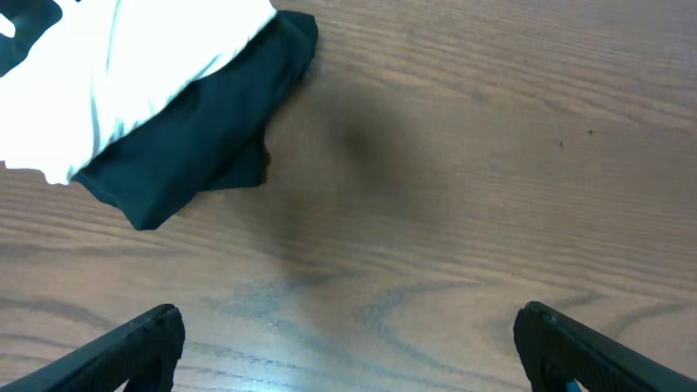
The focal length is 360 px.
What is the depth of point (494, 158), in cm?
33.9
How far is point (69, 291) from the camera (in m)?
0.274
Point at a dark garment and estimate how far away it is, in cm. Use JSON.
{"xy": [194, 151], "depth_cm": 23.6}
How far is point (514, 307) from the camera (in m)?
0.302
